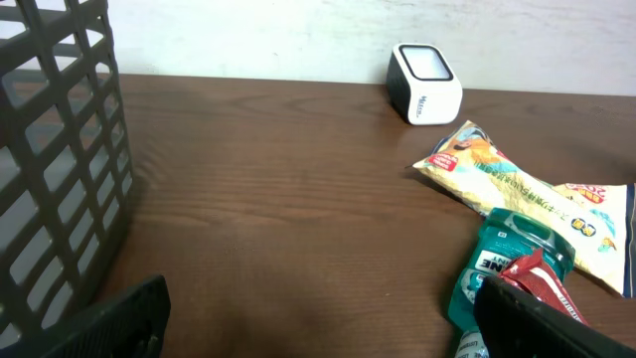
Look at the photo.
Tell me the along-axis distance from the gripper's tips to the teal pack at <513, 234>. It's 6.2 inches.
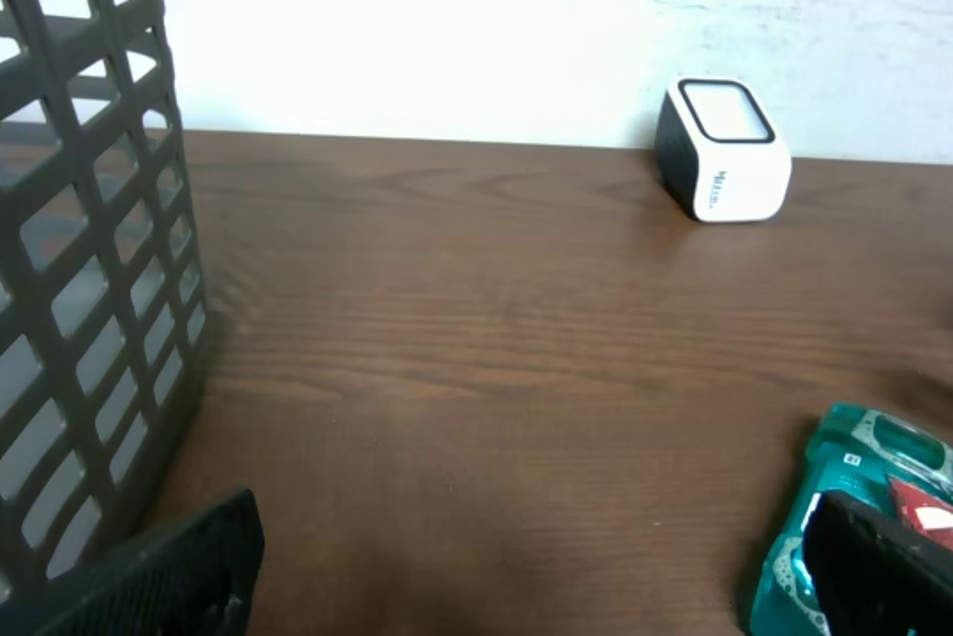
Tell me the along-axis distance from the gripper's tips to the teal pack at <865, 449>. It's 5.3 inches.
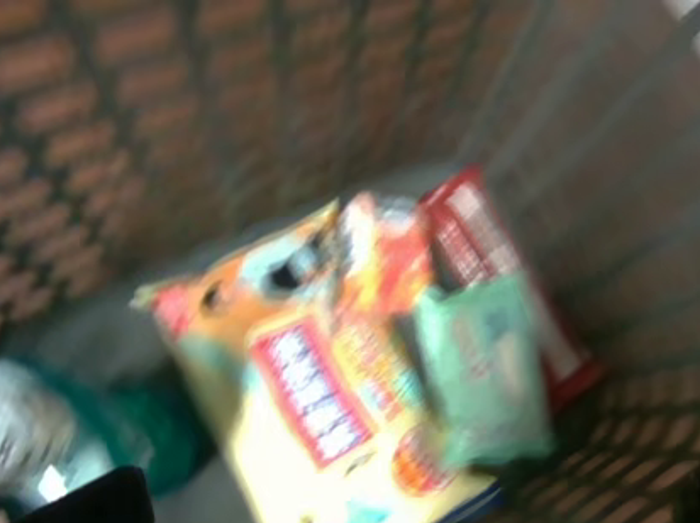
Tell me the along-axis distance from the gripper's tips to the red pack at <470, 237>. It's 11.8 inches.
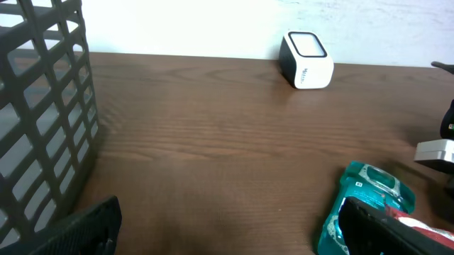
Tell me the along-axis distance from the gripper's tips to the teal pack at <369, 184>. It's 5.0 inches.
